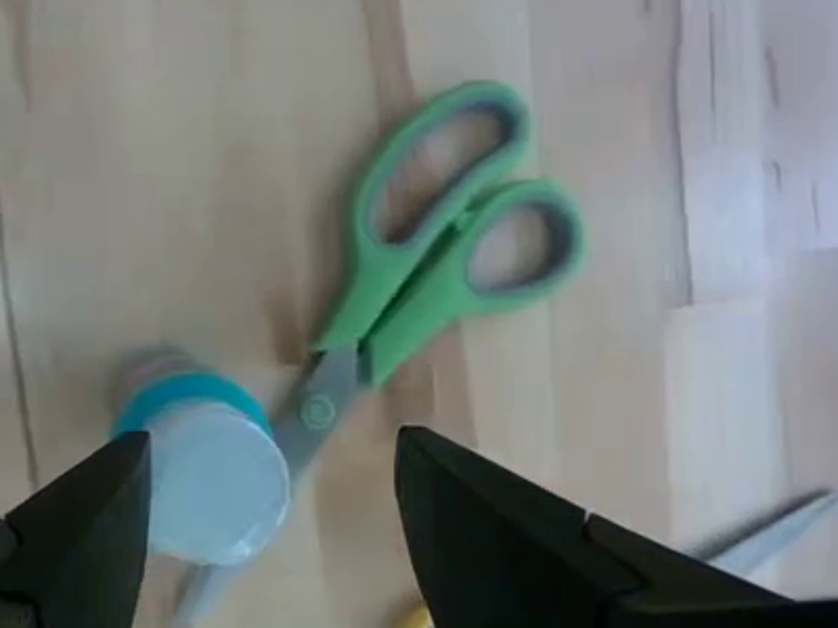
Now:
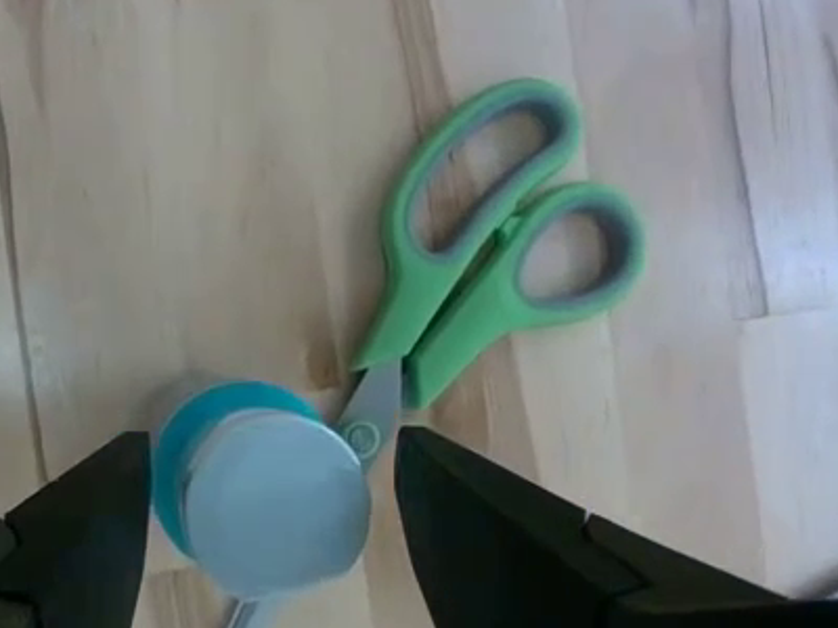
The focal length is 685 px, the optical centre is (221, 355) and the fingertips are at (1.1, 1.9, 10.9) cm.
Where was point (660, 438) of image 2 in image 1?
[589, 414]
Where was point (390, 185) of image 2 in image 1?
[353, 180]
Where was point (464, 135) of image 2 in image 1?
[423, 133]
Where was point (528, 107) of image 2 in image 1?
[485, 108]
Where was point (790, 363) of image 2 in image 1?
[710, 347]
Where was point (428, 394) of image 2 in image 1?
[380, 372]
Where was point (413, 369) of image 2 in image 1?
[368, 350]
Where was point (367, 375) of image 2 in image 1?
[326, 357]
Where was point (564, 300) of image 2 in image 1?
[509, 289]
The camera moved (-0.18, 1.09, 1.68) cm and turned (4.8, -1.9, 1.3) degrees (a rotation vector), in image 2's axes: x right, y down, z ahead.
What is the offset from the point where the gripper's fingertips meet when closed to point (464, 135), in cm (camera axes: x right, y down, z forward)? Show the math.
Same point in image 1: (423, 133)
Lens distortion: small
Without the rotation = (423, 133) rotated by (-4.8, 1.9, -1.3) degrees = (438, 188)
Shift in y = 188 - 135 = 53 px
Pixels from centre = 188 - 355 = -167 px
Depth = (focal length × move down - pixels from centre × move ahead) / shift = (685 × 1.09 - (-167) × 1.68) / 53 = (746.65 - (-280.56)) / 53 = 1027.21 / 53 = 19.4 cm
Right of the camera = (x - centre x) × depth / focal length = (464 - 221) × 19.4 / 685 = 6.9 cm
Down from the camera = (y - centre y) × depth / focal length = (135 - 355) × 19.4 / 685 = -6.2 cm
From the fingertips = (right, down, depth) - fingertips = (6.9, -6.2, 19.4) - (1.1, 1.9, 10.9) = (5.8, -8.1, 8.5) cm
If I closed now, would that point be between the fingertips? no
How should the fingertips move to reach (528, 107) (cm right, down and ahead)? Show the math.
Same point in image 1: (485, 108)
Lens distortion: small
Without the rotation = (485, 108) rotated by (-4.8, 1.9, -1.3) degrees = (499, 162)
Shift in y = 162 - 107 = 55 px
Pixels from centre = 162 - 355 = -193 px
Depth = (focal length × move down - pixels from centre × move ahead) / shift = (685 × 1.09 - (-193) × 1.68) / 55 = (746.65 - (-324.24)) / 55 = 1070.89 / 55 = 19.5 cm
Right of the camera ≈ 8.9 cm
Down from the camera ≈ -7.1 cm
From the fingertips = (right, down, depth) - fingertips = (8.9, -7.1, 19.5) - (1.1, 1.9, 10.9) = (7.8, -9.0, 8.6) cm
If I closed now, would that point be between the fingertips? no
